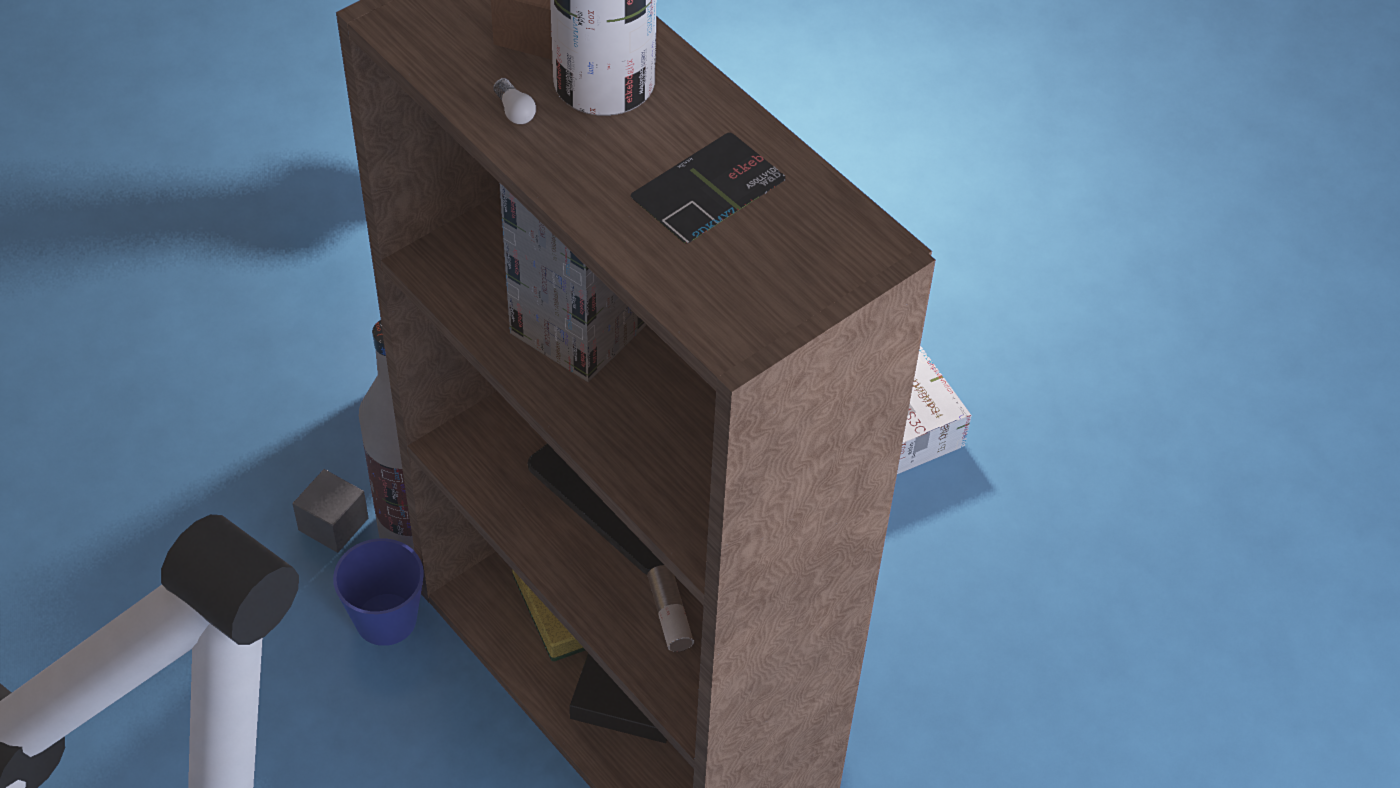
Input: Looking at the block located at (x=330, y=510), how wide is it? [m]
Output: Roughly 0.06 metres.
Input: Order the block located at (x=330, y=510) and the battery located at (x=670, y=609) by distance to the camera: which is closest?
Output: That's the battery.
